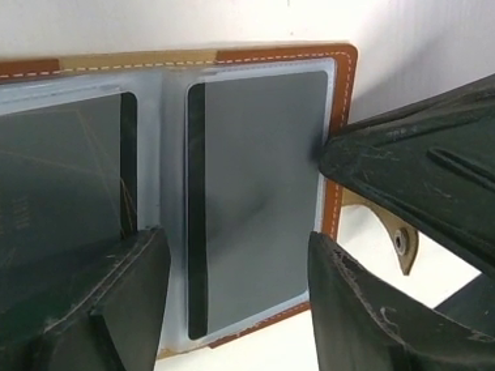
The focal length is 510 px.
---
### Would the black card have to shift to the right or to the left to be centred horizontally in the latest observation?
right

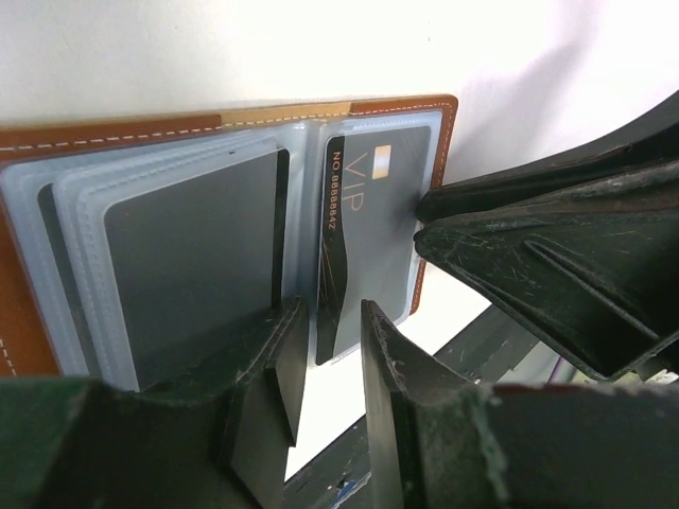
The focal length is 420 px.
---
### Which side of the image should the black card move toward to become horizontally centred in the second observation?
right

